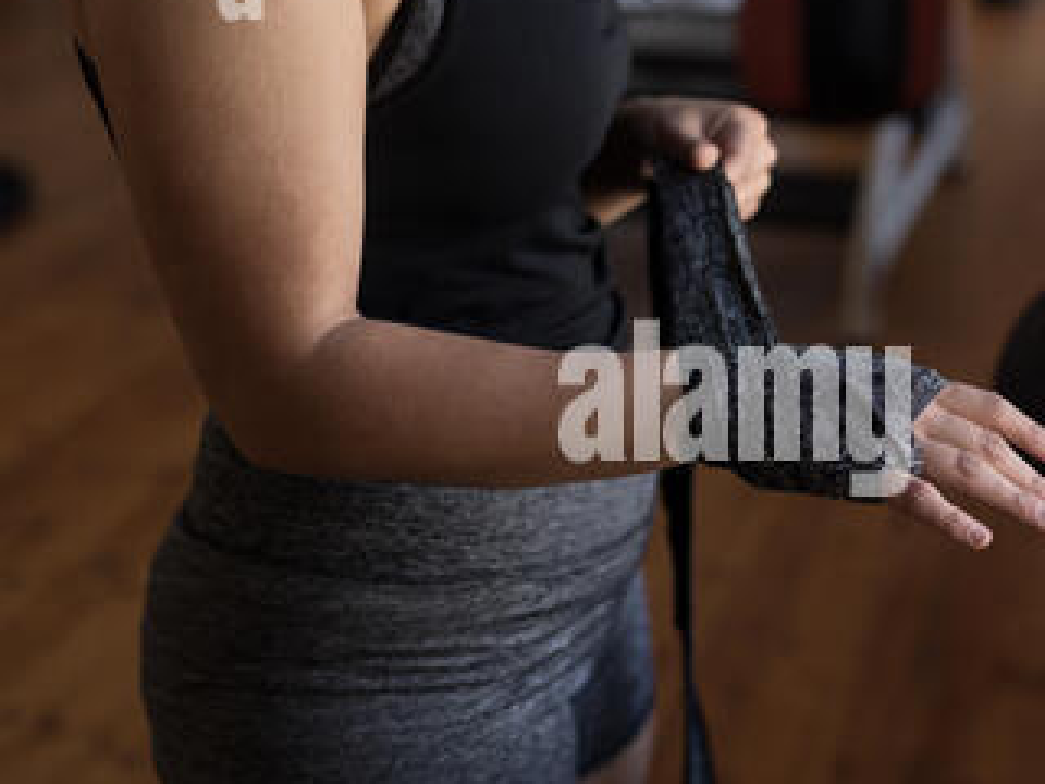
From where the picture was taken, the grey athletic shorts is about 1.63 metres away.
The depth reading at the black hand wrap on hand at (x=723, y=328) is 1.46 metres.
